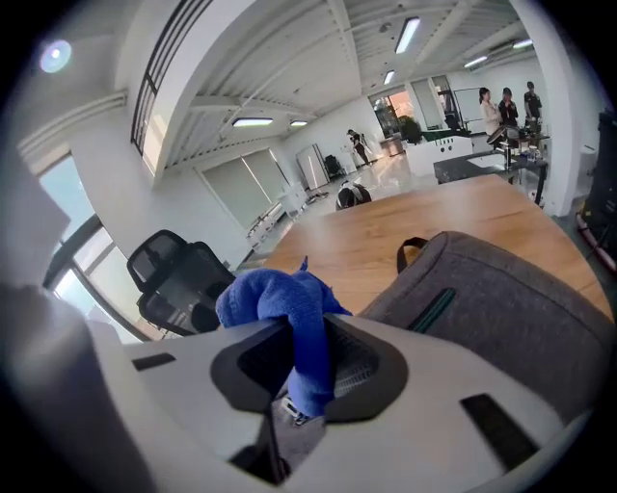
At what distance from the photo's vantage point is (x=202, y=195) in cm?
297.0

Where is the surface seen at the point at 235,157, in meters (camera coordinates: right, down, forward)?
(-2.255, -2.611, 3.806)

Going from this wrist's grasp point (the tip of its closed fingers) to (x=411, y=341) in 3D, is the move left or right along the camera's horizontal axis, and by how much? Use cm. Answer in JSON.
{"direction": "right", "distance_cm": 5.8}

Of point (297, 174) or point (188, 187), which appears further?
point (297, 174)

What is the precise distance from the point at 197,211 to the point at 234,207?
1056 millimetres

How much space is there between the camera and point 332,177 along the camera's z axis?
18.625ft

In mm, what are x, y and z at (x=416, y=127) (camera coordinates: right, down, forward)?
(3403, -3656, 3253)

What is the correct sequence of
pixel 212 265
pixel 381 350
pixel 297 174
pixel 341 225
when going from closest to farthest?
1. pixel 381 350
2. pixel 341 225
3. pixel 212 265
4. pixel 297 174

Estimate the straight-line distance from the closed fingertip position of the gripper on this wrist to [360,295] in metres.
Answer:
0.222

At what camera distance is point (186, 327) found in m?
0.541

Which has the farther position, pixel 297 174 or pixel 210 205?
pixel 297 174

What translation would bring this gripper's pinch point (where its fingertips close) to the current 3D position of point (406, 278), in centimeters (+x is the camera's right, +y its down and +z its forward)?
(11.1, -1.4, 3.1)

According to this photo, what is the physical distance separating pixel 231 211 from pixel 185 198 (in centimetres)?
121.7

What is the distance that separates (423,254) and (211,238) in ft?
12.274

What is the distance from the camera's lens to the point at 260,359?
0.062m

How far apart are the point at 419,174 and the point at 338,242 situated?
3.765m

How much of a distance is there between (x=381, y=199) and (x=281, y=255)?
479 mm

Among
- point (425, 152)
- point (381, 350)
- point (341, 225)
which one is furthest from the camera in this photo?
point (425, 152)

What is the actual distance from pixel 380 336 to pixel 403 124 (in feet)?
19.297

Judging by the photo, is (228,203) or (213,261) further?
(228,203)

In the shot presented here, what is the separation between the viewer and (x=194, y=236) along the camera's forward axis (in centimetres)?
269.0

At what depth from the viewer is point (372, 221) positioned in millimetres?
469

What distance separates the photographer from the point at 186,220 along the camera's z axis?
2592 mm

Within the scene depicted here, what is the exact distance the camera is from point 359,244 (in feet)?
1.372

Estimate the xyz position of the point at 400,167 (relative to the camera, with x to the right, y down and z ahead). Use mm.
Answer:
(2650, -2206, 3562)

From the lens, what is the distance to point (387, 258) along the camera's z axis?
326 mm

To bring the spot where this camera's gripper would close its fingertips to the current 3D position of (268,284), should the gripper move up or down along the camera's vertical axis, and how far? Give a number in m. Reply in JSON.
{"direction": "up", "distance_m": 0.023}
